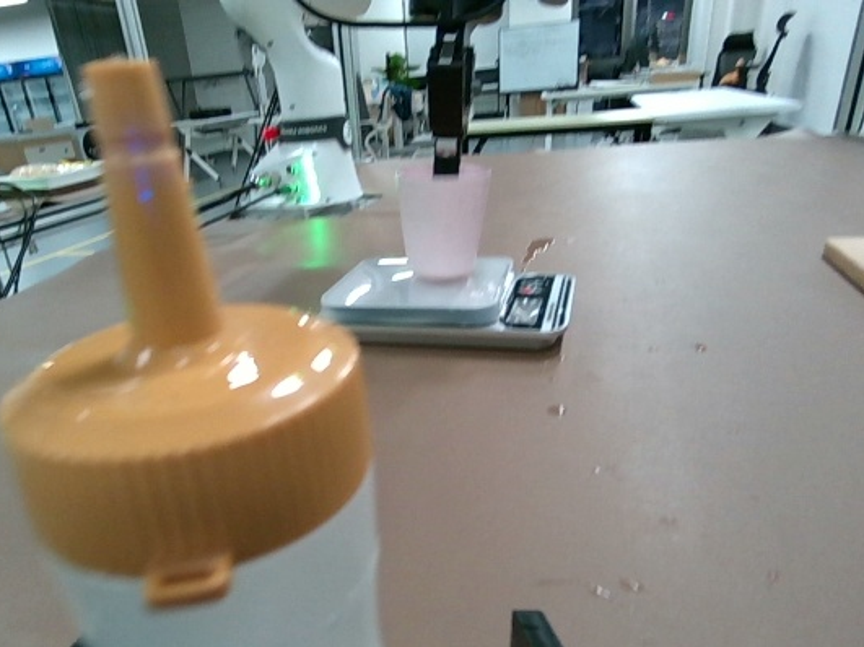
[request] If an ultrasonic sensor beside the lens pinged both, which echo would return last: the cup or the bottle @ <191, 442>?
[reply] the cup
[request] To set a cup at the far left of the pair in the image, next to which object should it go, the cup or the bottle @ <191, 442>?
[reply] the bottle
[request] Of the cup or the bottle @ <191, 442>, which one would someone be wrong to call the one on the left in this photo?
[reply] the cup
